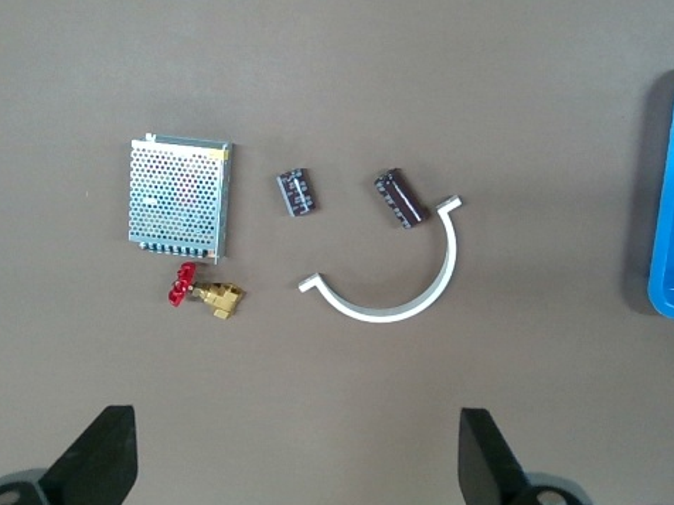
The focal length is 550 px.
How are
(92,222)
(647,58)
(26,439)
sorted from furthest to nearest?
(26,439), (92,222), (647,58)

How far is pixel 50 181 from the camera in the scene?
2.025 feet

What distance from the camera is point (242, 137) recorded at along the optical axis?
0.596 metres

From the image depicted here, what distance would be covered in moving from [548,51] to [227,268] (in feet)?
1.371

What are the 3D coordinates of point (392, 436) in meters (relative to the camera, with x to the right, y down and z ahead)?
(0.067, 0.221, 0.668)

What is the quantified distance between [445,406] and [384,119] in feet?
1.119

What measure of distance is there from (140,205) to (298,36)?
0.808ft

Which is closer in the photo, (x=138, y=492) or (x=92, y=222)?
(x=92, y=222)

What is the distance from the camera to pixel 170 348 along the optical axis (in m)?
0.657

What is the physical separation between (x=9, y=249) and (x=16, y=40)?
0.782 ft

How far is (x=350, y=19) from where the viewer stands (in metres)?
0.561

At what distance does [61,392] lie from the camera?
0.678 metres

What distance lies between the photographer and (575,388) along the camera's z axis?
2.107 feet

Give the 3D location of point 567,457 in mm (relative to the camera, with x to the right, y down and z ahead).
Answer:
(274, 244, 662)

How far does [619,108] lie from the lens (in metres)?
0.568

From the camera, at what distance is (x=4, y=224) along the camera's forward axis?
632mm

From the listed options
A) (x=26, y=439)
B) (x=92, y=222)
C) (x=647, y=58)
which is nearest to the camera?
(x=647, y=58)

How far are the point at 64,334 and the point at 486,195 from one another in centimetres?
52.1

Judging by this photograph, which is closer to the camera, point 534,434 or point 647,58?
point 647,58

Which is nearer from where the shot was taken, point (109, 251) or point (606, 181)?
point (606, 181)

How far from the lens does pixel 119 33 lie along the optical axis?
1.889 ft

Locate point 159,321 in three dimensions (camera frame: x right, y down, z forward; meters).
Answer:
(-0.210, 0.082, 0.650)

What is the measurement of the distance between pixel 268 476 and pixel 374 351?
8.34 inches
